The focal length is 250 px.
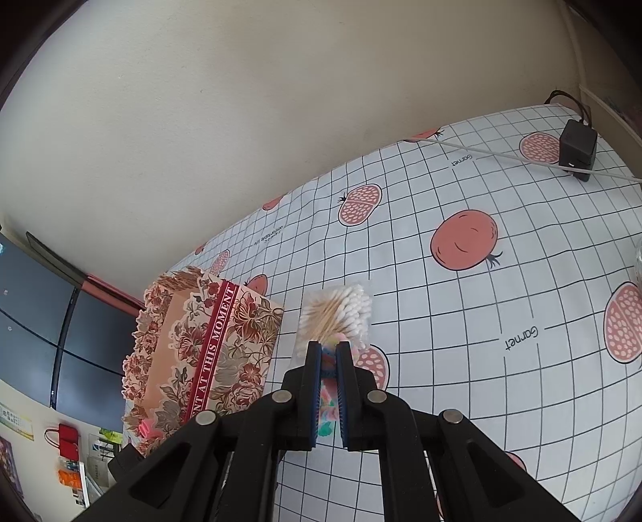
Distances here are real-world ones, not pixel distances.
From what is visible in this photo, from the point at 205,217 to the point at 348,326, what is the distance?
0.574 meters

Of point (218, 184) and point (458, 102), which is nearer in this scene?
point (458, 102)

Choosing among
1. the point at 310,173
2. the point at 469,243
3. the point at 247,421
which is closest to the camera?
the point at 247,421

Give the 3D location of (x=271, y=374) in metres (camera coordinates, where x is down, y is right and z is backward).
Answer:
(0.106, -0.064, -0.271)

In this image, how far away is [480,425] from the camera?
13.1cm

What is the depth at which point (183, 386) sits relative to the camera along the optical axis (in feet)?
0.634

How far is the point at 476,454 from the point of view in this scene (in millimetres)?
50

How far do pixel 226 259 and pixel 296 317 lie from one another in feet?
0.864

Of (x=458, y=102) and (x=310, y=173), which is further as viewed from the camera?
(x=310, y=173)

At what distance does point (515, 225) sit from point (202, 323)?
1.028 ft

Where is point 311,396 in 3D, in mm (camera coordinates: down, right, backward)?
(40, -5, -81)

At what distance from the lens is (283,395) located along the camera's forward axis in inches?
3.09

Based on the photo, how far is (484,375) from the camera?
0.147m

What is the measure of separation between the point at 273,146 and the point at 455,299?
1.344ft

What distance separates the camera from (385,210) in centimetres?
27.7

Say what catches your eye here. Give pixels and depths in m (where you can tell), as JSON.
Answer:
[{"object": "floral box", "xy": [200, 353], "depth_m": 0.212}, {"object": "black power adapter", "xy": [578, 146]}]

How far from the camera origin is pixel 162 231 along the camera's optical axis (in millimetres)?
675

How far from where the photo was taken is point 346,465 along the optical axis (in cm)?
17.3
